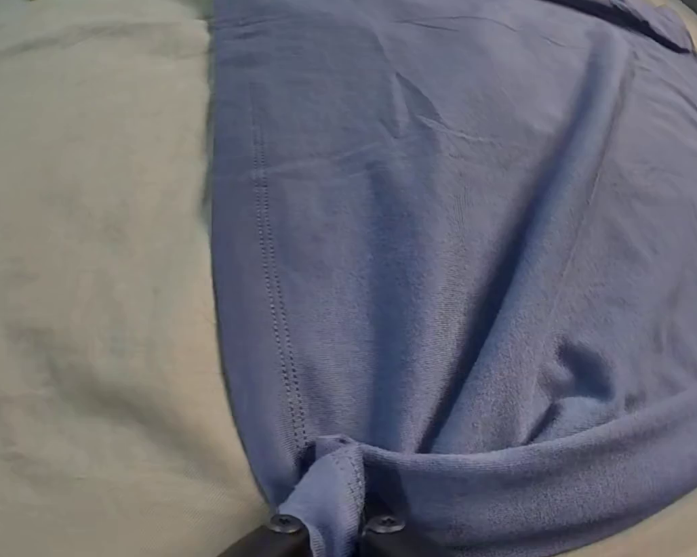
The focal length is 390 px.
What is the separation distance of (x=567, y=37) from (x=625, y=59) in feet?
0.21

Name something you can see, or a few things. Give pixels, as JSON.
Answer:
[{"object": "shirt", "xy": [458, 205]}]

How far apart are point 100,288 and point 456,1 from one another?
304mm

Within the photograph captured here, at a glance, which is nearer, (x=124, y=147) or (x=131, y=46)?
(x=124, y=147)

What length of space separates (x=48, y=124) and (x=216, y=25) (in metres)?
0.12

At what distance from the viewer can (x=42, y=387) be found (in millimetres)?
109

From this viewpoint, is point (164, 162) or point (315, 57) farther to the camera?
point (315, 57)

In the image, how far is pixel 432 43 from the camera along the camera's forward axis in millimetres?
204

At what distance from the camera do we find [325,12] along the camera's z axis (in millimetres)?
224

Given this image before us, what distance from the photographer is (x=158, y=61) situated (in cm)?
19.2

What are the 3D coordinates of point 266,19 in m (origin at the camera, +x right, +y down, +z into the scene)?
(-0.051, -0.171, 0.215)

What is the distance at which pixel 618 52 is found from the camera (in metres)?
0.26

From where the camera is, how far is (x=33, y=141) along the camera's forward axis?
0.524ft

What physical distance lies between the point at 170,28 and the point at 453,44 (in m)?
0.19

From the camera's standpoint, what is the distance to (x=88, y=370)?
4.39 inches

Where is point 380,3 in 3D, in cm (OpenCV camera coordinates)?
(2.3, -19.3, 22.8)

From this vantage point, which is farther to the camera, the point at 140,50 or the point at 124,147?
the point at 140,50

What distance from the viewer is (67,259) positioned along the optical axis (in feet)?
0.41
